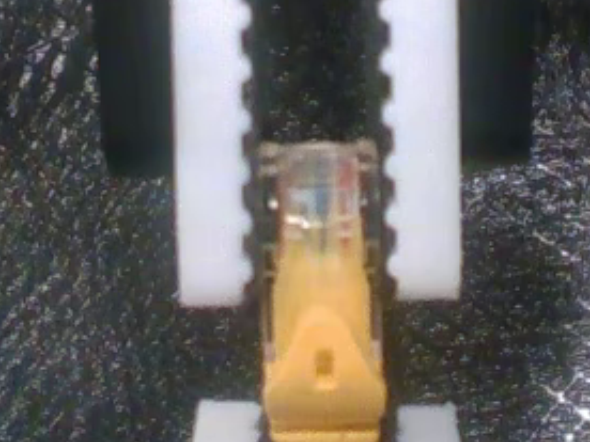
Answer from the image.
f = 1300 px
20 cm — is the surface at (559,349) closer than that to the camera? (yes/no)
No
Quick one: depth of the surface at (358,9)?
It's 39.8 cm away.
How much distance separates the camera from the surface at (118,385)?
I'd estimate 40.3 cm.
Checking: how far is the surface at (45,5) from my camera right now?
That's 41.0 cm.
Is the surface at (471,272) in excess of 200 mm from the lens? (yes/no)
Yes
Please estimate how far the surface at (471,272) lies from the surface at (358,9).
Roughly 8.8 cm in a straight line.
